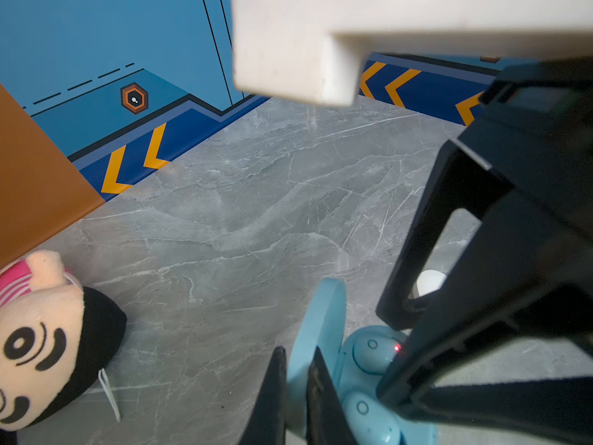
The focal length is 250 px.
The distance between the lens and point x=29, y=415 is 212 mm.
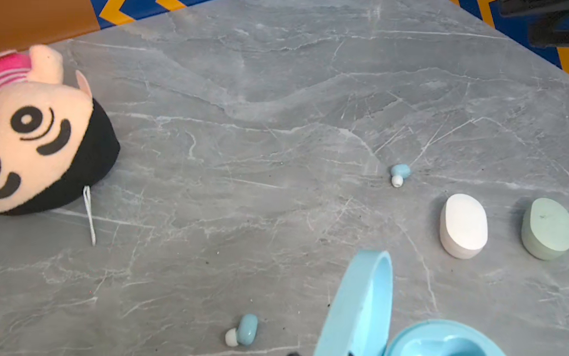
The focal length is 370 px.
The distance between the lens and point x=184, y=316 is 316 mm.
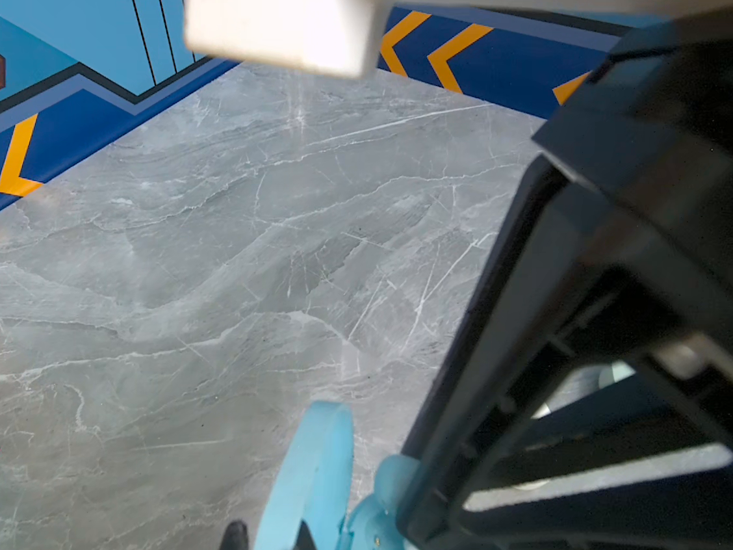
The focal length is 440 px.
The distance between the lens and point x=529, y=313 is 72 mm.
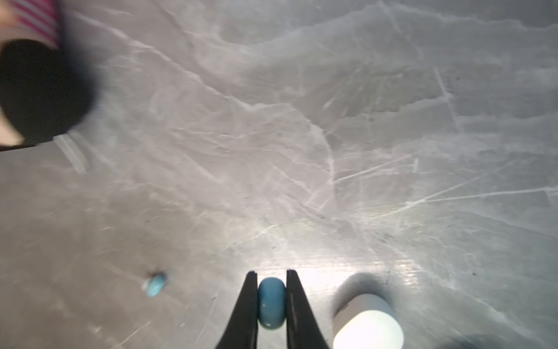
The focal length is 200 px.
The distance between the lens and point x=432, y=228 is 161 mm.
